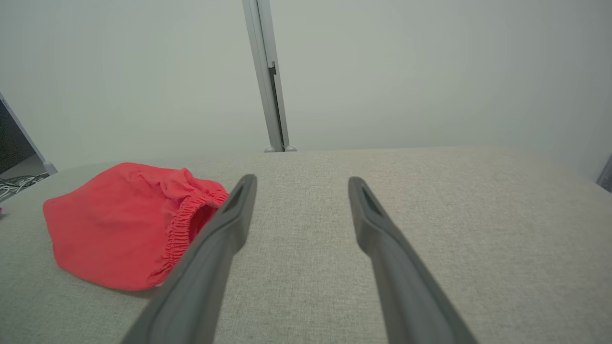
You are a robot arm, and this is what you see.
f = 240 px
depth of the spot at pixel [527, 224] Roughly 24.0 cm from the viewpoint.
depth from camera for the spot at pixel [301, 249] The camera is 24.0 cm from the spot at pixel [301, 249].
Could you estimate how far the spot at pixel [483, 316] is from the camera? The camera is 17.3 cm from the spot at pixel [483, 316].
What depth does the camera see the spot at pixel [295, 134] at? Around 73.5 cm.
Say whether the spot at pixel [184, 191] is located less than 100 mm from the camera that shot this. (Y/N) N
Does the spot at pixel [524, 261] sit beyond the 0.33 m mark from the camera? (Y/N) N
